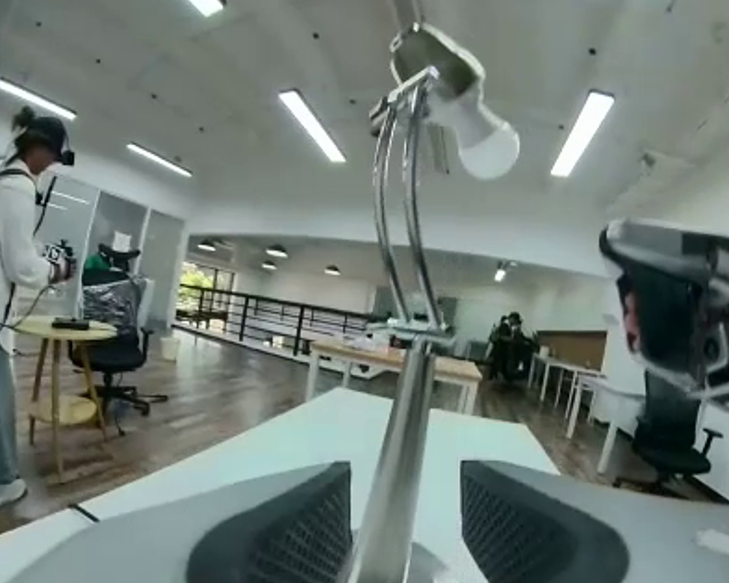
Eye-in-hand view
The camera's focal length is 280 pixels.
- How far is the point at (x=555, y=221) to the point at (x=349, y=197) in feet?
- 10.8 feet
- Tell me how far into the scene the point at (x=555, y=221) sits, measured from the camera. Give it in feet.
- 11.5 feet
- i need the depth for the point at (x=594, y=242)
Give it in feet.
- 10.7 feet
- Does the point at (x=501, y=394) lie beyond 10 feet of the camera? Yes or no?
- yes
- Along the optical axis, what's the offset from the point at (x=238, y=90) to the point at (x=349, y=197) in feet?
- 4.4 feet
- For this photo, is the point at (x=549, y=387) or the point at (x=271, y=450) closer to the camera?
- the point at (x=271, y=450)
